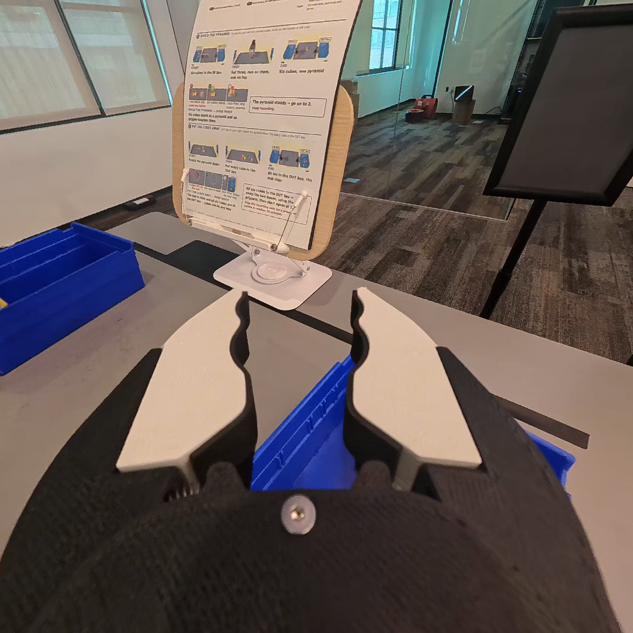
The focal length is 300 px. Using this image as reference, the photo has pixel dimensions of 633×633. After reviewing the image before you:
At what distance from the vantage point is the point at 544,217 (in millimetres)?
2453

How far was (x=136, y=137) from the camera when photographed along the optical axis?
2.730 meters

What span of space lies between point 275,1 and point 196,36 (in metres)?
0.145

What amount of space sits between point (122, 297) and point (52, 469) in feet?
2.024

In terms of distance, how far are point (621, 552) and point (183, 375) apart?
1.426ft

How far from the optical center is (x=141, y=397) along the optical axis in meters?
0.075

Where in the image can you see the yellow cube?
[2,304]

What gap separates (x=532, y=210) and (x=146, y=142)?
338.7 centimetres

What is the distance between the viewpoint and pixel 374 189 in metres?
3.050

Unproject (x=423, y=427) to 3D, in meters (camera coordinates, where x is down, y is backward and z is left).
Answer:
(0.025, -0.071, -0.024)

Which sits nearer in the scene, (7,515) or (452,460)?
(452,460)

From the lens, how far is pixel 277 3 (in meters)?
0.383

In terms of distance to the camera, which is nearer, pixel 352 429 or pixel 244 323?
pixel 352 429

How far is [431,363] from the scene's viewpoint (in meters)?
0.089

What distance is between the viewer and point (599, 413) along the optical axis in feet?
1.321

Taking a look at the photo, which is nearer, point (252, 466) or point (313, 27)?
point (252, 466)

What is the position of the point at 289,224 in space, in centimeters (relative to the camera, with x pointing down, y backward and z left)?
(-13.9, -44.3, 4.2)

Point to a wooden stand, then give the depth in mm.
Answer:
[345, 140], 378 mm

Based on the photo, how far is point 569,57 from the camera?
1.733 ft

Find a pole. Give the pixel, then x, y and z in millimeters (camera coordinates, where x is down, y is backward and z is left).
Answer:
(516, 257), at (-157, -801, -519)

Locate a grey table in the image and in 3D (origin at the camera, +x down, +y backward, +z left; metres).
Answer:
(63, 393), at (0.111, -0.423, 0.372)
